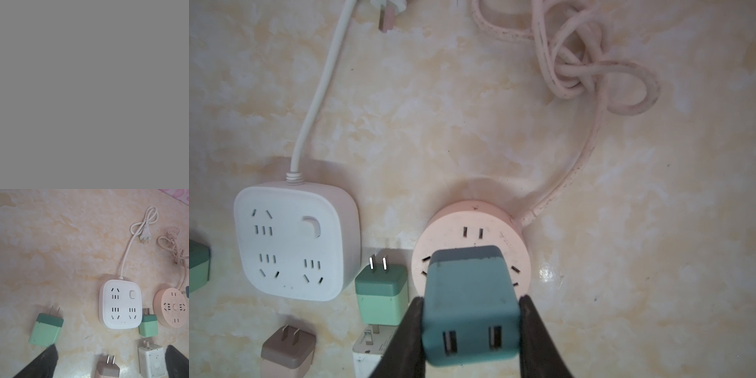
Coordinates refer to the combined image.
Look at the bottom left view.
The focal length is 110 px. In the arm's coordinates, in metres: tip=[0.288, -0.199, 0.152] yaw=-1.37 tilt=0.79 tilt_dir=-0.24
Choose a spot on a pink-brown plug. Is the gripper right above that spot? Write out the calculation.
Pink-brown plug: at (106, 375)
Going straight down, the gripper lands at: (80, 331)
Offset right in the picture ≈ 0.048 m
Offset up in the picture ≈ -0.070 m
Picture right, in the arm's axes = (cos(yaw), sin(yaw)) = (cos(-1.37), sin(-1.37)) = (0.199, -0.980)
Picture up, in the arm's axes = (-sin(yaw), cos(yaw)) = (0.980, 0.199)
Move = offset right × picture right + offset up × picture up = 0.048 × (0.199, -0.980) + (-0.070) × (0.980, 0.199) = (-0.059, -0.061) m
Target = tip + move = (0.288, -0.199) + (-0.059, -0.061) = (0.229, -0.260) m
Length of the move = √((-0.059)² + (-0.061)²) = 0.085 m
Lined up (within 0.02 m)? 0.085 ≥ 0.02, so no
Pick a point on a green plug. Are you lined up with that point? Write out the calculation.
Green plug: at (45, 331)
Going straight down, the gripper lands at: (80, 331)
Offset right in the picture ≈ -0.059 m
Offset up in the picture ≈ 0.006 m
Picture right, in the arm's axes = (cos(yaw), sin(yaw)) = (cos(-1.37), sin(-1.37)) = (0.199, -0.980)
Picture up, in the arm's axes = (-sin(yaw), cos(yaw)) = (0.980, 0.199)
Move = offset right × picture right + offset up × picture up = -0.059 × (0.199, -0.980) + 0.006 × (0.980, 0.199) = (-0.006, 0.059) m
Target = tip + move = (0.288, -0.199) + (-0.006, 0.059) = (0.282, -0.140) m
Length of the move = √((-0.006)² + 0.059²) = 0.059 m
Lined up (within 0.02 m)? 0.059 ≥ 0.02, so no
